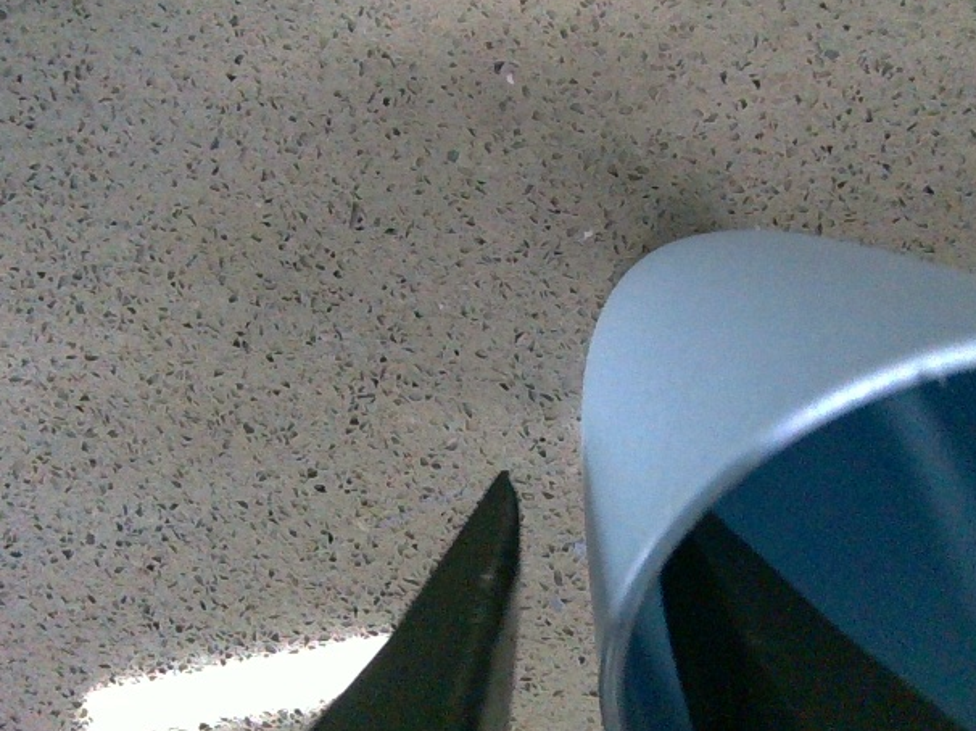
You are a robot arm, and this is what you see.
The light blue cup, left of the hand or right of it?

Looks like right.

In the wrist camera, up or down from the end effector centerline, how far is the light blue cup?

0.033 m up.

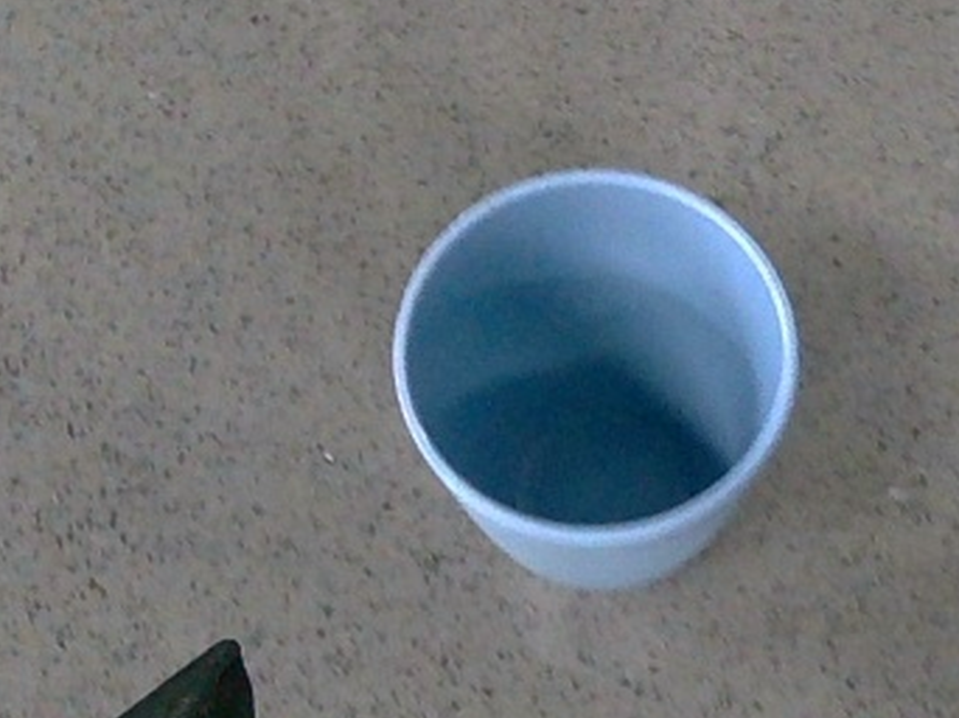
The light blue cup, left of the hand or right of it?

Looks like left.

